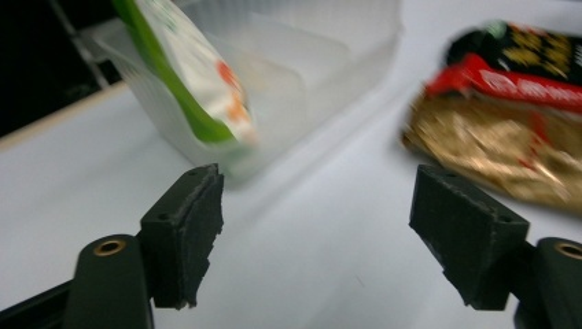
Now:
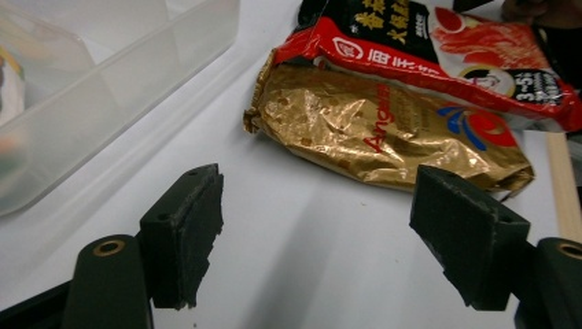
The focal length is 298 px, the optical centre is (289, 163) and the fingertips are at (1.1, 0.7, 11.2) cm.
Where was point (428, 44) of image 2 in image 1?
out of view
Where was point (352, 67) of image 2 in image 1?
[501, 96]
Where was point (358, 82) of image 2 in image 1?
[509, 110]
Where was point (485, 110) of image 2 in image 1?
out of view
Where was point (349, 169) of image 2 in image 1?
[500, 184]
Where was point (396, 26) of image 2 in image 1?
[550, 59]
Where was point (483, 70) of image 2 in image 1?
out of view
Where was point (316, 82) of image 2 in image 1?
[465, 108]
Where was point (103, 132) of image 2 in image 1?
[293, 137]
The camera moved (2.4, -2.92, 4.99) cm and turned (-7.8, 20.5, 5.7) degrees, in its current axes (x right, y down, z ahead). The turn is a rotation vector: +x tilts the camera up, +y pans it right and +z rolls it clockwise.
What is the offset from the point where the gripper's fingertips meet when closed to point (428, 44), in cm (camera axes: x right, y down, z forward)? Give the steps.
In image 1: out of view, so can't triangulate
Depth ≈ 25.1 cm
Right of the camera ≈ 11.8 cm
Down from the camera ≈ -10.2 cm
Offset = (right, down, depth) - fingertips = (11.8, -10.2, 25.1) - (1.1, 0.7, 11.2) = (10.7, -10.9, 13.9) cm
Between the fingers? no
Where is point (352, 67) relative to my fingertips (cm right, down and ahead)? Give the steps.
In image 1: (501, 96)
Lens distortion: small
With the camera's turn undone = (501, 96) rotated by (7.8, -20.5, -5.7) degrees = (365, 52)
Shift in y = 52 - 67 = -15 px
Pixels from centre = 52 - 163 = -111 px
Depth = (focal length × move down - pixels from centre × move ahead) / shift = (298 × (-2.92) - (-111) × 4.99) / (-15) = (-870.16 - (-553.89)) / (-15) = -316.27 / (-15) = 21.1 cm
Right of the camera = (x - centre x) × depth / focal length = (352 - 289) × 21.1 / 298 = 4.5 cm
Down from the camera = (y - centre y) × depth / focal length = (67 - 163) × 21.1 / 298 = -6.8 cm
Offset = (right, down, depth) - fingertips = (4.5, -6.8, 21.1) - (1.1, 0.7, 11.2) = (3.4, -7.5, 9.9) cm
Between the fingers? no
